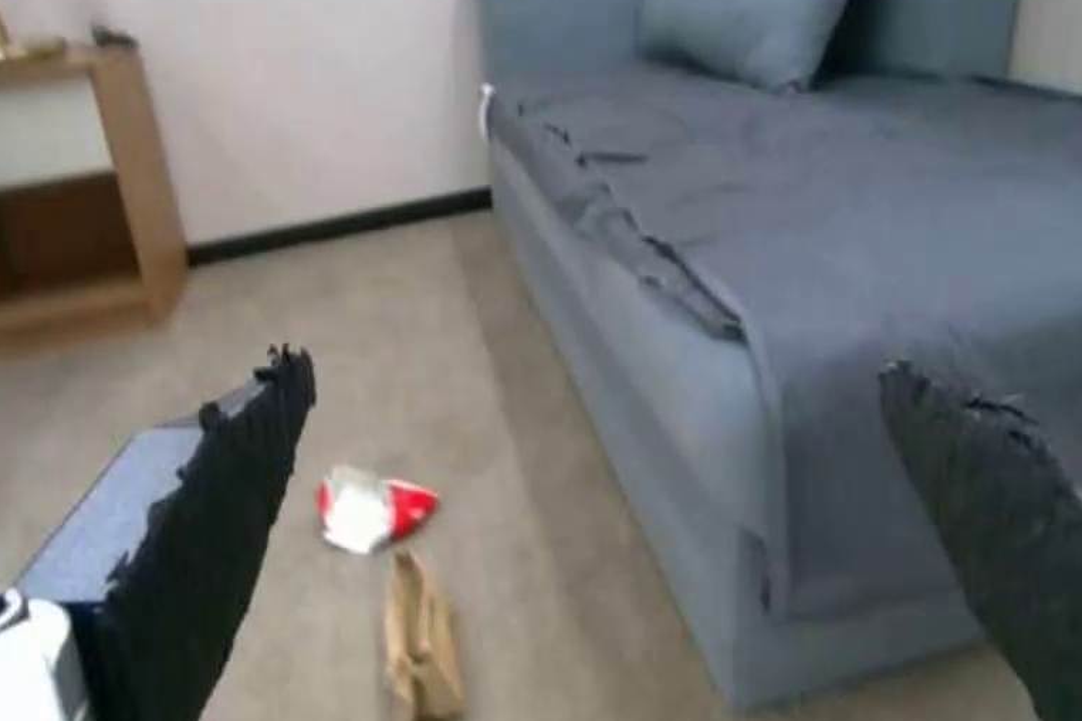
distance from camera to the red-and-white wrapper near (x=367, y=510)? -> 92.8cm.
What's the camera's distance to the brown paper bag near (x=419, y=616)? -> 75.5cm.
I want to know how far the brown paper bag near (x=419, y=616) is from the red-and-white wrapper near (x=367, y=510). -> 21.0cm.
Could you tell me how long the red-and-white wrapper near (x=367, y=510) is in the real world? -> 14.1cm.
